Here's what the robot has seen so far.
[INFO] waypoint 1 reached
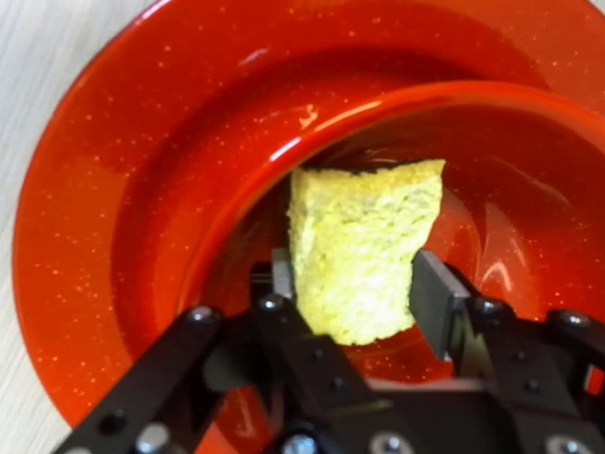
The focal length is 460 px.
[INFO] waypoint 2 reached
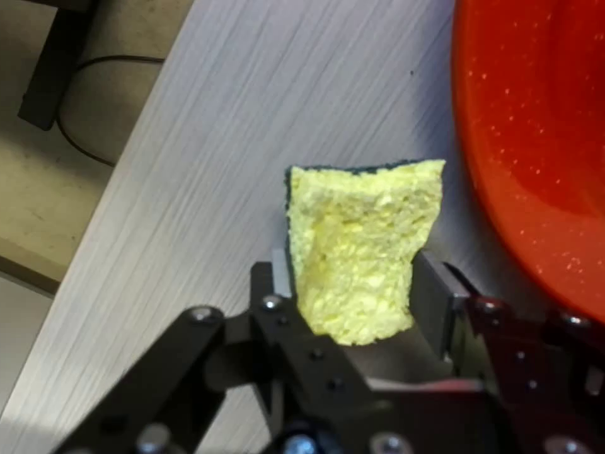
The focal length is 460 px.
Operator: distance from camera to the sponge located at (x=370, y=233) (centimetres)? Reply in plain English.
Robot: The distance between the lens and the sponge located at (x=370, y=233) is 15.9 centimeters.
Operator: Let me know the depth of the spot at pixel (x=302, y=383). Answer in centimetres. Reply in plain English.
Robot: The distance from the camera to the spot at pixel (x=302, y=383) is 9.1 centimeters.
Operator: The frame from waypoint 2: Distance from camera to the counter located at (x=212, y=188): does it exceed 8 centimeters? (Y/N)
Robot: Y
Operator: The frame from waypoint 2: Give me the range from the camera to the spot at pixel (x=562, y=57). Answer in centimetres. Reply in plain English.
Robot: The z-distance from the camera to the spot at pixel (x=562, y=57) is 16.6 centimeters.
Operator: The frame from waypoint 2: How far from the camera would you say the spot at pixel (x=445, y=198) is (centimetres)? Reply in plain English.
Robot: The spot at pixel (x=445, y=198) appears at a camera distance of 18.8 centimeters.
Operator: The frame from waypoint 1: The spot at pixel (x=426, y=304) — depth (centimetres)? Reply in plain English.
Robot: The scene depth at the spot at pixel (x=426, y=304) is 15.6 centimeters.
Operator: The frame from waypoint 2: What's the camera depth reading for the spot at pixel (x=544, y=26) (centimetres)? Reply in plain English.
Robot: The distance from the camera to the spot at pixel (x=544, y=26) is 15.6 centimeters.
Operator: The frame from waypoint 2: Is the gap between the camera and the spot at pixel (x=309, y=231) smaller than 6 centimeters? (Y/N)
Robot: N
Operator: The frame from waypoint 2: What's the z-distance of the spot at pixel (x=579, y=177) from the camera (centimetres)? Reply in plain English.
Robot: The distance from the camera to the spot at pixel (x=579, y=177) is 17.8 centimeters.
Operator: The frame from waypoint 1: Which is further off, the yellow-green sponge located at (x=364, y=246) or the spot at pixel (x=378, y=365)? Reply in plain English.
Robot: Checking the yellow-green sponge located at (x=364, y=246) against the spot at pixel (x=378, y=365), the farther from the camera turns out to be the spot at pixel (x=378, y=365).
